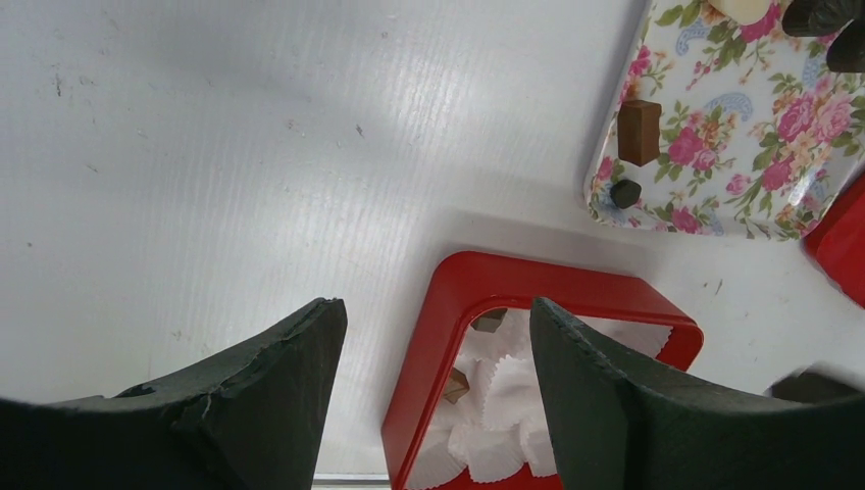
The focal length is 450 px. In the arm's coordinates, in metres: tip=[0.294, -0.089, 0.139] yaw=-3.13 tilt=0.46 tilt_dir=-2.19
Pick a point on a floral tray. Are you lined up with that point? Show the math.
Floral tray: at (749, 174)
Spot straight below the gripper: (377, 180)
Gap right in the image ≈ 0.262 m
Gap up in the image ≈ -0.017 m
Image right, in the arm's axes = (cos(yaw), sin(yaw)) = (cos(-3.13), sin(-3.13)) = (-1.000, -0.012)
Image up, in the arm's axes = (-sin(yaw), cos(yaw)) = (0.012, -1.000)
Move = gap right × image right + gap up × image up = 0.262 × (-1.000, -0.012) + (-0.017) × (0.012, -1.000) = (-0.262, 0.014) m
New position = tip + move = (0.294, -0.089) + (-0.262, 0.014) = (0.032, -0.075) m
Length of the move = √((-0.262)² + 0.014²) = 0.262 m
Lined up (within 0.02 m)? 0.262 ≥ 0.02, so no
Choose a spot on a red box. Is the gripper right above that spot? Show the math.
Red box: at (481, 283)
Spot straight below the gripper: (377, 180)
Gap right in the image ≈ 0.049 m
Gap up in the image ≈ -0.052 m
Image right, in the arm's axes = (cos(yaw), sin(yaw)) = (cos(-3.13), sin(-3.13)) = (-1.000, -0.012)
Image up, in the arm's axes = (-sin(yaw), cos(yaw)) = (0.012, -1.000)
Move = gap right × image right + gap up × image up = 0.049 × (-1.000, -0.012) + (-0.052) × (0.012, -1.000) = (-0.050, 0.051) m
New position = tip + move = (0.294, -0.089) + (-0.050, 0.051) = (0.244, -0.038) m
Length of the move = √((-0.050)² + 0.051²) = 0.071 m
Lined up (within 0.02 m)? 0.071 ≥ 0.02, so no
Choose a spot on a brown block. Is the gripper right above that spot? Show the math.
Brown block: at (638, 121)
Spot straight below the gripper: (377, 180)
Gap right in the image ≈ 0.148 m
Gap up in the image ≈ 0.028 m
Image right, in the arm's axes = (cos(yaw), sin(yaw)) = (cos(-3.13), sin(-3.13)) = (-1.000, -0.012)
Image up, in the arm's axes = (-sin(yaw), cos(yaw)) = (0.012, -1.000)
Move = gap right × image right + gap up × image up = 0.148 × (-1.000, -0.012) + 0.028 × (0.012, -1.000) = (-0.148, -0.030) m
New position = tip + move = (0.294, -0.089) + (-0.148, -0.030) = (0.146, -0.119) m
Length of the move = √((-0.148)² + (-0.030)²) = 0.151 m
Lined up (within 0.02 m)? 0.151 ≥ 0.02, so no
